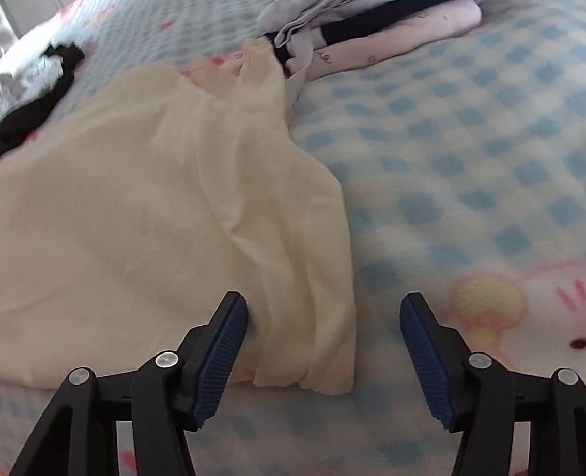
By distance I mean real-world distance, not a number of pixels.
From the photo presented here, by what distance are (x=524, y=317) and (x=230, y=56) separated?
34.1 cm

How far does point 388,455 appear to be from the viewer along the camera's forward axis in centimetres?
10.8

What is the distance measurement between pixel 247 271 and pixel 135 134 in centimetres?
14.2

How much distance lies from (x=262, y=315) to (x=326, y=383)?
0.122 feet

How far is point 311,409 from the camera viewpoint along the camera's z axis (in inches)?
4.89

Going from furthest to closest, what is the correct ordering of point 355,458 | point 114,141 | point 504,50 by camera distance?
point 114,141
point 504,50
point 355,458

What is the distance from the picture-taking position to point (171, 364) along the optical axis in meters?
0.077

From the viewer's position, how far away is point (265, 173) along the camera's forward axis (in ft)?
0.466

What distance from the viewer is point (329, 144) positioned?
16.9 cm

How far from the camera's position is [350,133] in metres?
0.171

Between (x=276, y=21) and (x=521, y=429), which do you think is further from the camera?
(x=276, y=21)

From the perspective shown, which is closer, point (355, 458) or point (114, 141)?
point (355, 458)

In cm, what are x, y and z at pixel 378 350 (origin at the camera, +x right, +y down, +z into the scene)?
(3.4, 4.7, 12.3)

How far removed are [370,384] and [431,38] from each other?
0.833ft

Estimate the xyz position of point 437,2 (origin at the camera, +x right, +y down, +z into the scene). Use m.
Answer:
(0.116, -0.193, 0.188)

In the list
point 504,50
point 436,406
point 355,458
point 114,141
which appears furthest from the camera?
point 114,141

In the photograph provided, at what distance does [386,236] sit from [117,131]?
0.671 ft

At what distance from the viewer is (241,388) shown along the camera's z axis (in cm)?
13.4

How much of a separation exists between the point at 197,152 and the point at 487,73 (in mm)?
187

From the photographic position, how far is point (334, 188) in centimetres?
13.3

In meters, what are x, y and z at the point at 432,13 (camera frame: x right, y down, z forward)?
(0.112, -0.185, 0.195)

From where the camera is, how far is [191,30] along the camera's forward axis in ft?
1.189

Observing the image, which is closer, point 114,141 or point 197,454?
point 197,454
